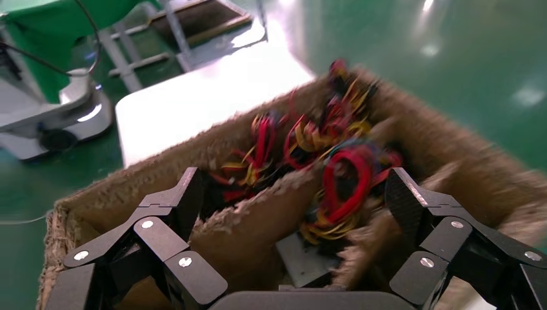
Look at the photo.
**Depth of the grey metal power supply at (303, 258) from the viewer (centimetres)?**
About 34.0 cm from the camera.

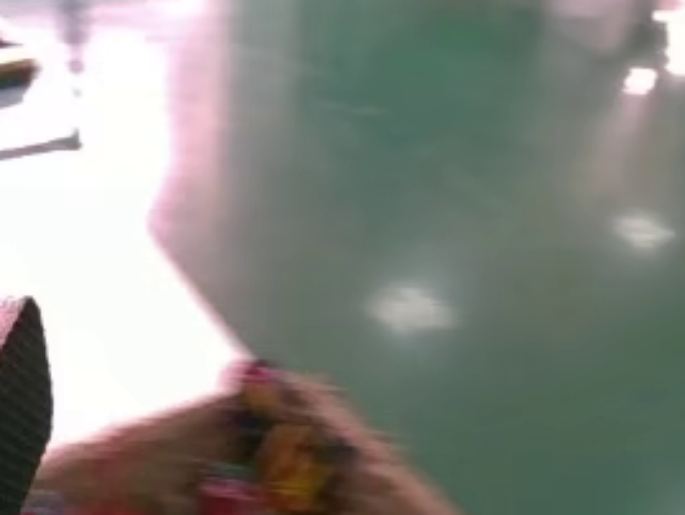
**Depth of the point at (439, 34) from the viewer (centimetres)?**
About 337.3 cm from the camera.

